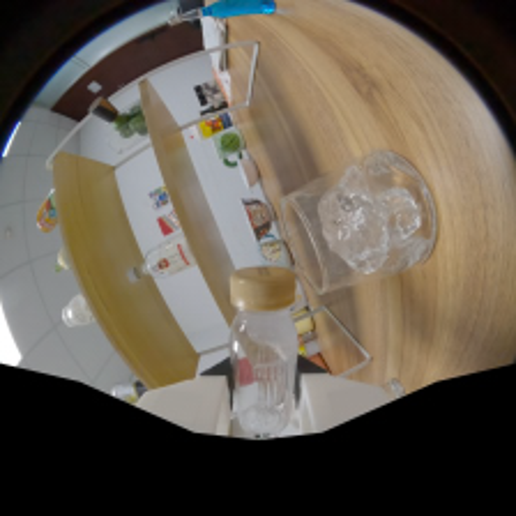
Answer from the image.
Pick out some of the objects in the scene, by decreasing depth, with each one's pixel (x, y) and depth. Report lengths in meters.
- yellow box: [305, 325]; 0.658 m
- wooden shelf: [95, 229]; 0.233 m
- clear glass bottle: [171, 256]; 0.195 m
- green plant: [130, 123]; 0.148 m
- clear glass cup: [374, 217]; 0.086 m

